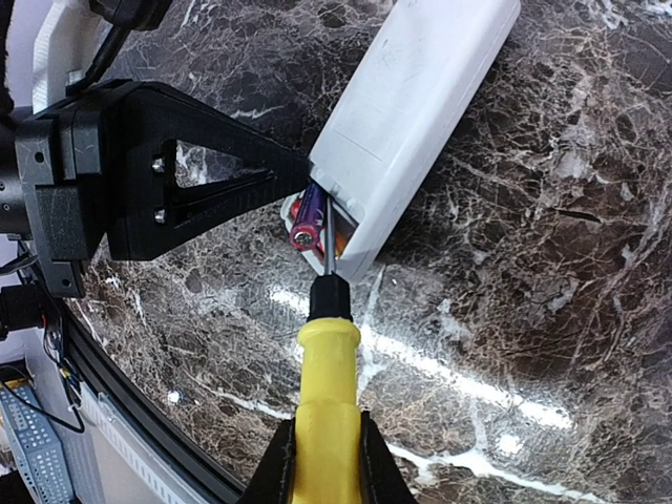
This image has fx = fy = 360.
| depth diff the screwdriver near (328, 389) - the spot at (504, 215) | -1.5 inches |
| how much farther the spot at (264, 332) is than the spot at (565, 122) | 3.1 inches |
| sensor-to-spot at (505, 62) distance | 4.7 inches |
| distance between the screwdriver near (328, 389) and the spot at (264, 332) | 4.3 inches |
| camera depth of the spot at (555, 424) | 4.6 inches |
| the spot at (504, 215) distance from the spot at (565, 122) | 1.8 inches |
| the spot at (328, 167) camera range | 5.6 inches |
